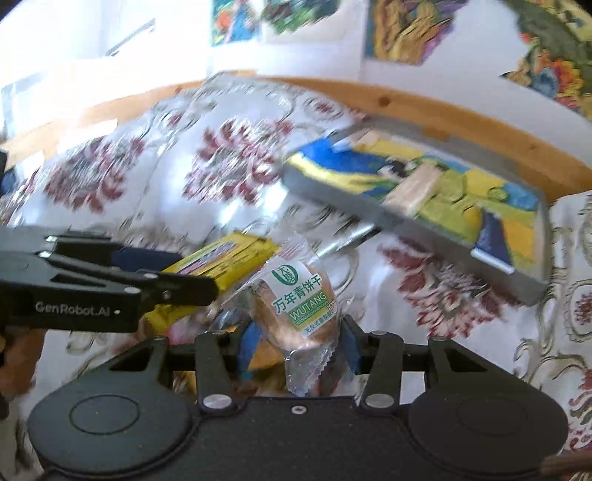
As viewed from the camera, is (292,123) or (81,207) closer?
(81,207)

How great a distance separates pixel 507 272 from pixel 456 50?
449 millimetres

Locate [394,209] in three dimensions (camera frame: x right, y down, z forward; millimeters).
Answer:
(101, -48, 278)

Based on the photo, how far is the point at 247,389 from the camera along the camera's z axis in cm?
21.9

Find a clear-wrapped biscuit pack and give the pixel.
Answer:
[299,306]

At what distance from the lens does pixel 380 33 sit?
424 millimetres

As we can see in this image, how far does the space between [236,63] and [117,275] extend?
0.84m

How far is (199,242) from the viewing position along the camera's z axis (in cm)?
34.0

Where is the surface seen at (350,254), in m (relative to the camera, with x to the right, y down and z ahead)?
(0.055, -0.001, 0.292)

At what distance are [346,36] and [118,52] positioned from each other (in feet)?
5.15

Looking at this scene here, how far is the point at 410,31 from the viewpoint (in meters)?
0.39

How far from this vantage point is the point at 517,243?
0.917 feet

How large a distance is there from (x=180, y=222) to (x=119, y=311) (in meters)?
0.27

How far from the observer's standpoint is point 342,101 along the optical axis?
0.50 m

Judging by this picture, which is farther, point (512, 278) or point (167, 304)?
point (512, 278)

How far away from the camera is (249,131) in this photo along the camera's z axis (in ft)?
1.37

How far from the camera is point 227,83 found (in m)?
0.46
